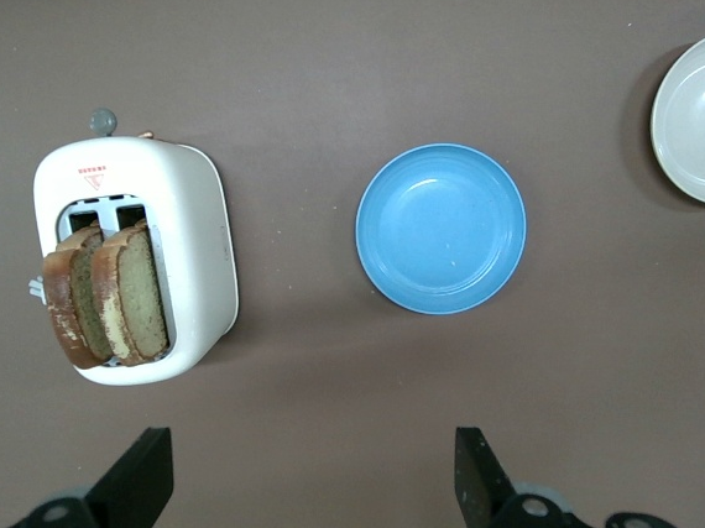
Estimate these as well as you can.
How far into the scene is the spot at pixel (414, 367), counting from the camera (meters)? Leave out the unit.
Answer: 0.603
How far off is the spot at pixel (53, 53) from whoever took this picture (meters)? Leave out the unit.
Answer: 0.533
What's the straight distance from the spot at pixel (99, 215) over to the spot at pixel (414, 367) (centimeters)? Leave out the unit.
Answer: 39.4
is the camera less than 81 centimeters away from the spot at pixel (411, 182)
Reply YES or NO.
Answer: YES
